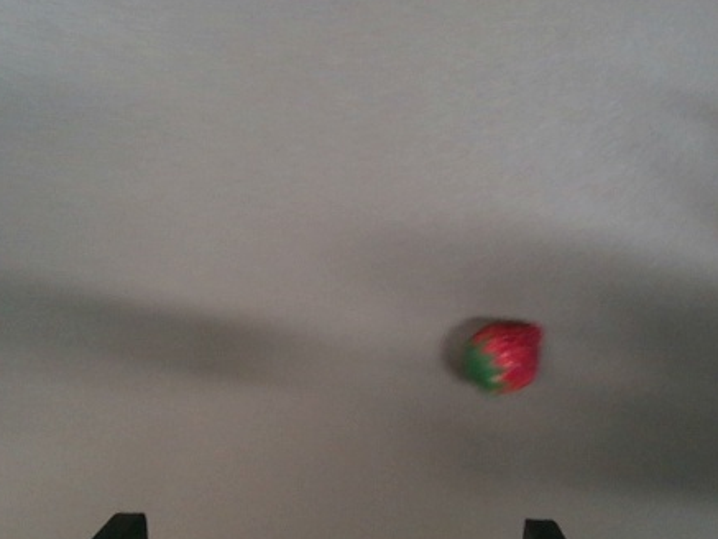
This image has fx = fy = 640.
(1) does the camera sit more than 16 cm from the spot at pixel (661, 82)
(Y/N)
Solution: Y
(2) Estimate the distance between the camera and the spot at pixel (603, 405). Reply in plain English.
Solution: About 29.7 cm.
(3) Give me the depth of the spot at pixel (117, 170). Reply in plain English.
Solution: It's about 25.8 cm away.
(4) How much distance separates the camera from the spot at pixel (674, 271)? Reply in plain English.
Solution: I'd say 28.6 cm.
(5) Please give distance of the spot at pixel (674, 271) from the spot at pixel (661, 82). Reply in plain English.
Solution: It comes to 8.3 cm.
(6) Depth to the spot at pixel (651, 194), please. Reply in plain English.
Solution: It's roughly 27.7 cm from the lens.
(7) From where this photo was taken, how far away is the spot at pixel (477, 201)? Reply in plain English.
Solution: Depth: 27.2 cm.
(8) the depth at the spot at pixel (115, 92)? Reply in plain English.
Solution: I'd estimate 25.2 cm.
